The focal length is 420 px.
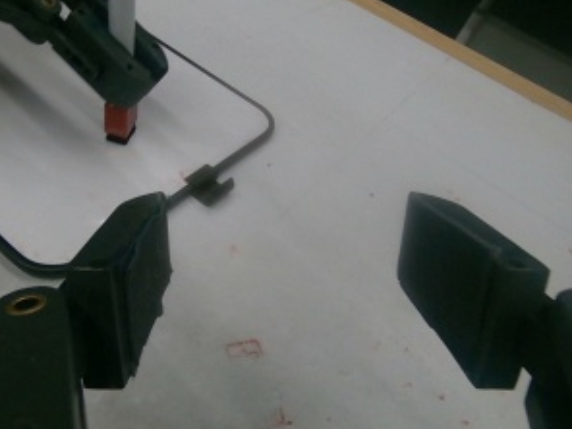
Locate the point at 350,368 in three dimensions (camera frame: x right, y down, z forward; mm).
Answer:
(25, 61, 169)

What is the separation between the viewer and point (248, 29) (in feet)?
1.059

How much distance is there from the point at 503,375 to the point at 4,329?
85 millimetres

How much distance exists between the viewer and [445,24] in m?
1.538

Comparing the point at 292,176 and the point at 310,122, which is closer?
the point at 292,176

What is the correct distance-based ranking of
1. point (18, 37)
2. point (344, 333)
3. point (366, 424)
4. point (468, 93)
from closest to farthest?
point (366, 424) < point (344, 333) < point (18, 37) < point (468, 93)

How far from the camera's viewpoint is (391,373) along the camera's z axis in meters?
0.173

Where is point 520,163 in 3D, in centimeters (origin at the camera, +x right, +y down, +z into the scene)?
(16.6, -3.7, 31.1)

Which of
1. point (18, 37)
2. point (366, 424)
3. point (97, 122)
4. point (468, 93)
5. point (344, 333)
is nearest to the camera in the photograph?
point (366, 424)

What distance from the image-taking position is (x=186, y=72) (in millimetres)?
261

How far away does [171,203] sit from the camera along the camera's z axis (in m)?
0.189

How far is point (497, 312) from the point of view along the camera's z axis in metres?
0.077

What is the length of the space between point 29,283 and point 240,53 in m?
0.215

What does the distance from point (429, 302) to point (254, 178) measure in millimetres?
141

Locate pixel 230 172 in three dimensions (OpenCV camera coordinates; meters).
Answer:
(-0.029, -0.022, 0.218)

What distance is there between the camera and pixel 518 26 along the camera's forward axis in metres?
1.425

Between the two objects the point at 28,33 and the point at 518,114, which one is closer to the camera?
the point at 28,33

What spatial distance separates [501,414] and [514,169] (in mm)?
184

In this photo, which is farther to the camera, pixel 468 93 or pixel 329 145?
pixel 468 93

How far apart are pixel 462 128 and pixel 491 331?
27.1 centimetres

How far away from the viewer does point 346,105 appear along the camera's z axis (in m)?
0.294

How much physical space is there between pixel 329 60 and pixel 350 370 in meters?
0.240

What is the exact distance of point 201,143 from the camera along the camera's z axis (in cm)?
22.3
